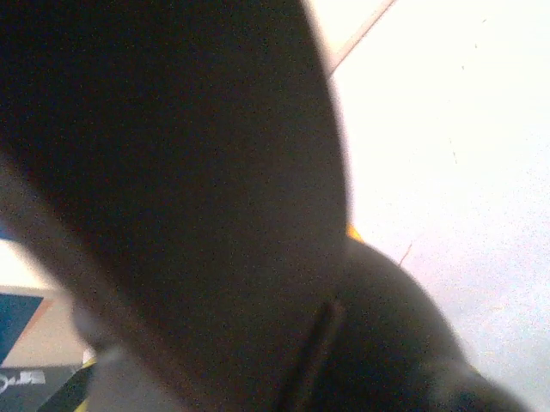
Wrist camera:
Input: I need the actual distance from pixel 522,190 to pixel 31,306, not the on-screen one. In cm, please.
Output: 66.7 centimeters
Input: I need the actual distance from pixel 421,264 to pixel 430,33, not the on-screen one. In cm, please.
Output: 20.5 centimeters
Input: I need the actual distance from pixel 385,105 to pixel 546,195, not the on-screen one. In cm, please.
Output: 15.2 centimeters
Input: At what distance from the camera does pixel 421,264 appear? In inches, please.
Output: 9.6 inches
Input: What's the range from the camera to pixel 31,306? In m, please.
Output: 0.544 meters
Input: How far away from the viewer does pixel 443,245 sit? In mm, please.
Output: 236 millimeters
